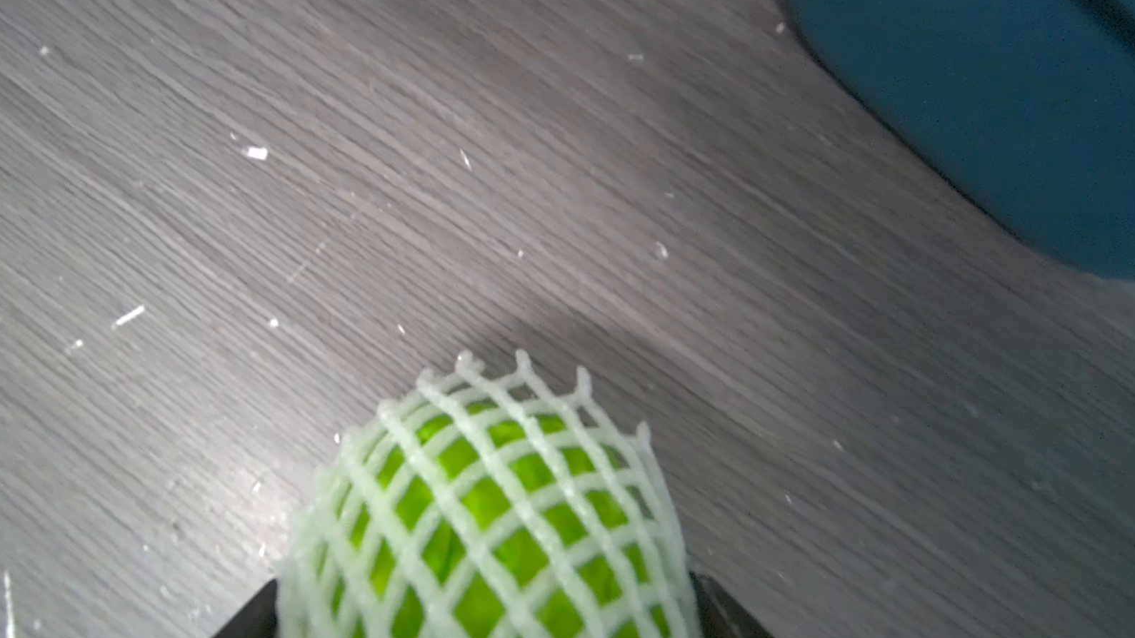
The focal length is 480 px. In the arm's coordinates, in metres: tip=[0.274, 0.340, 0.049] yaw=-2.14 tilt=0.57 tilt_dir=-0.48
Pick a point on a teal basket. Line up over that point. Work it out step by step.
Teal basket: at (1004, 19)
Spot straight below the gripper: (508, 539)
Gap right in the image ~ 0.093 m
Gap up in the image ~ 0.102 m
Image right, in the arm's axes = (cos(yaw), sin(yaw)) = (cos(-2.14), sin(-2.14)) = (-0.539, -0.842)
Image up, in the arm's axes = (-sin(yaw), cos(yaw)) = (0.842, -0.539)
Move = gap right * image right + gap up * image up = 0.093 * (-0.539, -0.842) + 0.102 * (0.842, -0.539) = (0.036, -0.133) m
Goal = tip + move = (0.274, 0.340) + (0.036, -0.133) = (0.310, 0.207) m
Length of the move = sqrt(0.036**2 + (-0.133)**2) = 0.138 m
Lined up to begin with (within 0.02 m)? 0.138 >= 0.02, so no
